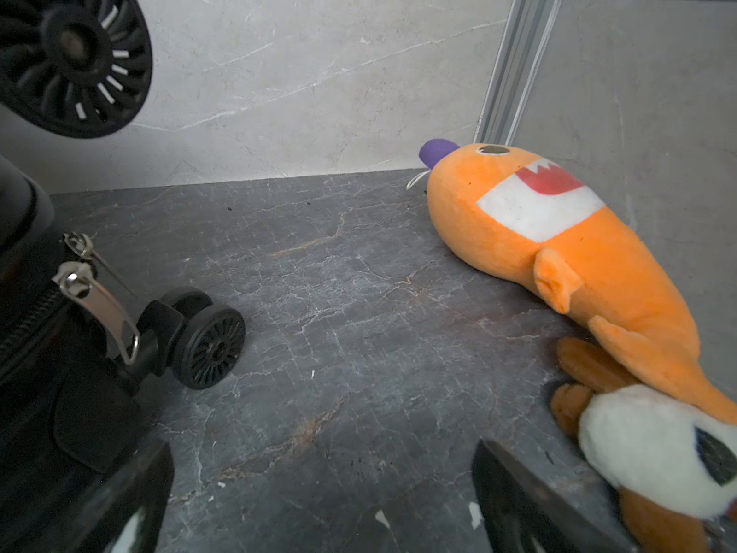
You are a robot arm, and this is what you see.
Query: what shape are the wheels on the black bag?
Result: round, like discs
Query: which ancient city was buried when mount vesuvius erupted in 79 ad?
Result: pompeii was buried under ash and pumice, along with nearby towns like herculaneum.
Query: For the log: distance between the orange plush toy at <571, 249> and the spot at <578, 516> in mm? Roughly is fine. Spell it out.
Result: One hundred ninety-eight millimetres.
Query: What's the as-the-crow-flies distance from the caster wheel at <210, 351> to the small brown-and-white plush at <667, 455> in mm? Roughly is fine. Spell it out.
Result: Two hundred thirty-eight millimetres.
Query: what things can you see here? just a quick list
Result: black wheeled bag, orange plush, brown and white plush
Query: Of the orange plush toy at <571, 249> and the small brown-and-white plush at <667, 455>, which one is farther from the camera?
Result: The orange plush toy.
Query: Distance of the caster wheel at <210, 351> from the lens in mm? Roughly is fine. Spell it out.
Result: One hundred seventy-six millimetres.
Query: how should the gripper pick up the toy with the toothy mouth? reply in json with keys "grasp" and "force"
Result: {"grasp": "close the fingers around its body", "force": "gentle, since it's soft"}
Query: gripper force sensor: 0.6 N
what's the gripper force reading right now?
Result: 0.6 N
